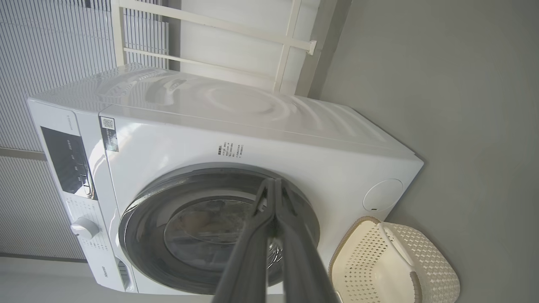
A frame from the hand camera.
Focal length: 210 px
(1) If the camera swivels sideways, in which direction, right or left, does the white dial get centred before it is lost?
(A) left
(B) right
Solution: (A) left
(2) If the camera pans steadily, which direction, left or right, keeps the white dial in view the longest?
(A) left
(B) right
Solution: (A) left
